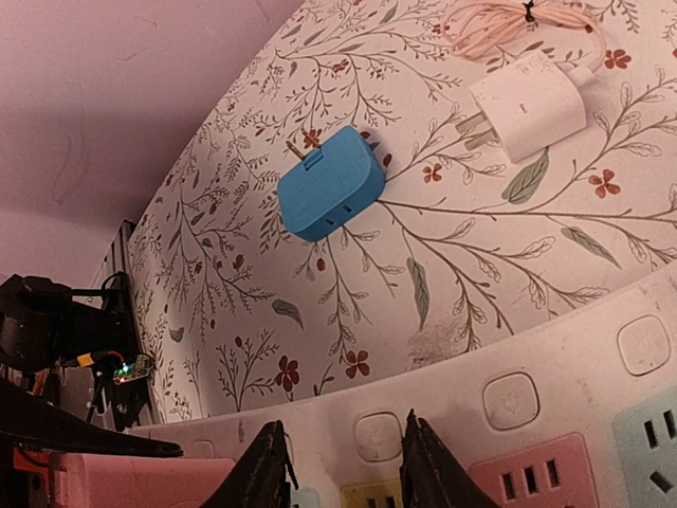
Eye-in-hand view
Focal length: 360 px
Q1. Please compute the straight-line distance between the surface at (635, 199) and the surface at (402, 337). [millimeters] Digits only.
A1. 120

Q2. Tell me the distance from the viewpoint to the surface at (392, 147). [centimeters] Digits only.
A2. 20.4

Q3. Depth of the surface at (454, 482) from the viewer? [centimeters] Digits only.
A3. 6.0

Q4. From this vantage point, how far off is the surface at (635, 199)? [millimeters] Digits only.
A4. 112

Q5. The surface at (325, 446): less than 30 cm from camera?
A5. Yes

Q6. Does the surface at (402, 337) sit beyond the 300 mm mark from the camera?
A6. No

